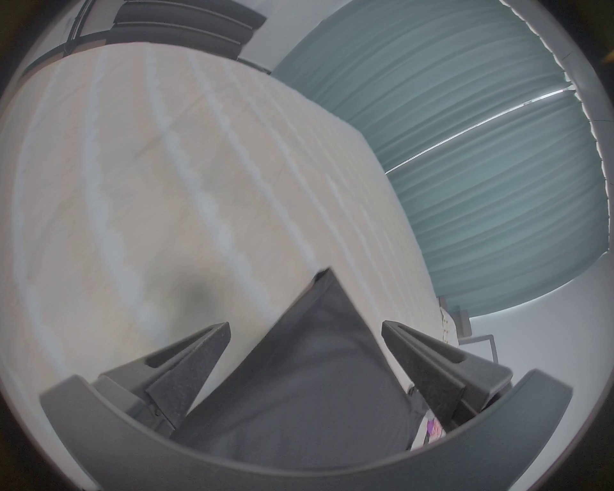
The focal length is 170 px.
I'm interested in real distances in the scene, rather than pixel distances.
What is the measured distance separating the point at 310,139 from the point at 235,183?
0.25m

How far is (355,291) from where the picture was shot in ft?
0.79

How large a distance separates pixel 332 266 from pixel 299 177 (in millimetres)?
138

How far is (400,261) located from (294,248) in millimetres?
452

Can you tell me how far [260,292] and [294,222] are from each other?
0.09m

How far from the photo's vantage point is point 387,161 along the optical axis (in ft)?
3.86

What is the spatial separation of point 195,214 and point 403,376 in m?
0.47

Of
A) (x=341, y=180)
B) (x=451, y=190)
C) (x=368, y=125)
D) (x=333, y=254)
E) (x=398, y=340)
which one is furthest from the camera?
(x=368, y=125)

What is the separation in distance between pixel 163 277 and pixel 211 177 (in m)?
0.10

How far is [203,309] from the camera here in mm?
103

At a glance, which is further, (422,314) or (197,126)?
(422,314)

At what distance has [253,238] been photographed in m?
0.15

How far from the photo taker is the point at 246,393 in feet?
0.31

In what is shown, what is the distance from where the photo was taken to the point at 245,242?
14.4 centimetres

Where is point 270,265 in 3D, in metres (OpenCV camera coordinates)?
(-0.034, 0.019, 0.155)

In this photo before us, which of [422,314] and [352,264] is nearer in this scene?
[352,264]

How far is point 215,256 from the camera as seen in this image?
121 millimetres

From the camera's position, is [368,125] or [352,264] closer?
[352,264]

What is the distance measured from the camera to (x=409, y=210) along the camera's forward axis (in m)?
1.23

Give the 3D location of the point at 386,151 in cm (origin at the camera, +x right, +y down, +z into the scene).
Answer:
(64.4, -75.6, 115.6)

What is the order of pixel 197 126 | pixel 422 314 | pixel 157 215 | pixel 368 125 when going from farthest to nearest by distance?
pixel 368 125
pixel 422 314
pixel 197 126
pixel 157 215

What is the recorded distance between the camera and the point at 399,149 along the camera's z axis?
109.3cm

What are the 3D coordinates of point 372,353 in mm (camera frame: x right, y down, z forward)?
(99, 162, 213)
